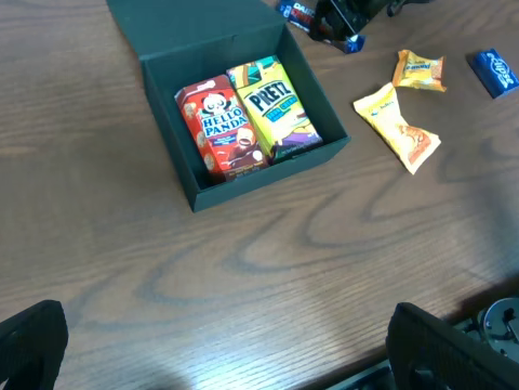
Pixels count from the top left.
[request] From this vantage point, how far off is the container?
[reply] 41.6 cm or so.
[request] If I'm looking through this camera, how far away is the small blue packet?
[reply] I'd say 55.0 cm.
